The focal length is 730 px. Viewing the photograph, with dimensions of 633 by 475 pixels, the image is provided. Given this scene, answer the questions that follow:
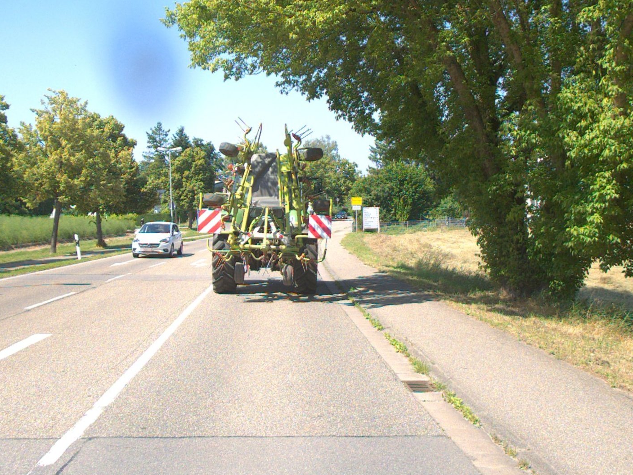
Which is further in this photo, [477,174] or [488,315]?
[477,174]

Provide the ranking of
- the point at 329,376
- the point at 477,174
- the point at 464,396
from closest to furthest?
the point at 464,396
the point at 329,376
the point at 477,174

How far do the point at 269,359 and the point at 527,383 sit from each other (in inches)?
112

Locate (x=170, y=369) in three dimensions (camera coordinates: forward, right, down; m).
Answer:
(7.71, -1.56, 1.34)

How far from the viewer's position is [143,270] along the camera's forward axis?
2343 cm

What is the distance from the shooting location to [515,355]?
8189 mm

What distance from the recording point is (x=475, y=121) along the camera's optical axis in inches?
568

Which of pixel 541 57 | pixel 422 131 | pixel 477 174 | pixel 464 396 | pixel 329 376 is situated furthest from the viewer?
pixel 422 131

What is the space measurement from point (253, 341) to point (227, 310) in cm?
340

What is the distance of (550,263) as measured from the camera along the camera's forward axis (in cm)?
1359

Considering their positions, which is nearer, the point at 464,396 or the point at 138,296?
the point at 464,396

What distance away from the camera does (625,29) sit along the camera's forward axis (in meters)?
9.03

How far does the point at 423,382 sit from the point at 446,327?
316cm

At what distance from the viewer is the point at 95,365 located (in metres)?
7.75

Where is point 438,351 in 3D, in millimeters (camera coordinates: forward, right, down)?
(8630, 1424, 1276)

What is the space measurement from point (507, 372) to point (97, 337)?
5.33 m

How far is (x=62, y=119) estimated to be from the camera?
124 ft

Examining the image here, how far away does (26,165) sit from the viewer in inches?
1569

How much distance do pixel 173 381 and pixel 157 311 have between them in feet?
18.4

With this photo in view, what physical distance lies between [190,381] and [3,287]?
11746mm

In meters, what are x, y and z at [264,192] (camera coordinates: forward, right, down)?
(13.27, -0.95, -0.79)

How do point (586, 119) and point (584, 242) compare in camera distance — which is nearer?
point (586, 119)

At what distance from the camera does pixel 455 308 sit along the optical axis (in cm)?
1242
